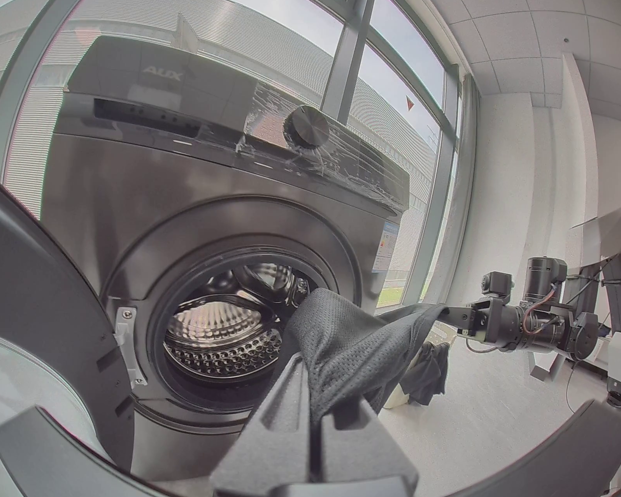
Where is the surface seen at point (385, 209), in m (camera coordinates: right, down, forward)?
(0.151, -0.078, 0.388)

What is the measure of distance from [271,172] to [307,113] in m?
0.096

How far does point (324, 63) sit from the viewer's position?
906 millimetres

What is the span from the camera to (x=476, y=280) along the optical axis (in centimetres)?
180.2

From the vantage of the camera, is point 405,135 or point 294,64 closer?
point 294,64

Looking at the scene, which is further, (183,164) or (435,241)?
(435,241)

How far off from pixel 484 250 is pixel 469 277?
33.8 cm

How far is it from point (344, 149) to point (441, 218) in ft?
6.843

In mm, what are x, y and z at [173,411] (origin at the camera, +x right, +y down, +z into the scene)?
(-234, 281, 245)

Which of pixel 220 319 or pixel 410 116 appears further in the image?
pixel 410 116

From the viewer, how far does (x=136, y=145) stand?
150mm

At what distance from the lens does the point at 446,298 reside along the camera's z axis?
200.5 centimetres

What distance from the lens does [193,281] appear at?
8.82 inches

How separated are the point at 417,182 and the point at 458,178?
66.0 centimetres

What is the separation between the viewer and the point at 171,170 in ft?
0.584

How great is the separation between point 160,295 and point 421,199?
6.775 ft

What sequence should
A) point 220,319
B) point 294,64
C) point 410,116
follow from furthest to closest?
point 410,116 > point 294,64 > point 220,319

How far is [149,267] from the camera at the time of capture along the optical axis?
19.4 centimetres

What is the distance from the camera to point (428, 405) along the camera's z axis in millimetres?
712

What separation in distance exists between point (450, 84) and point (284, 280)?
2773 millimetres

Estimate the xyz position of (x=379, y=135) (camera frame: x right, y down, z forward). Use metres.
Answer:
(0.468, -0.767, 1.218)

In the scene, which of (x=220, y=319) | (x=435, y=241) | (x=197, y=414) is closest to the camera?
(x=197, y=414)

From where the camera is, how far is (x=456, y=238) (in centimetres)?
183.4
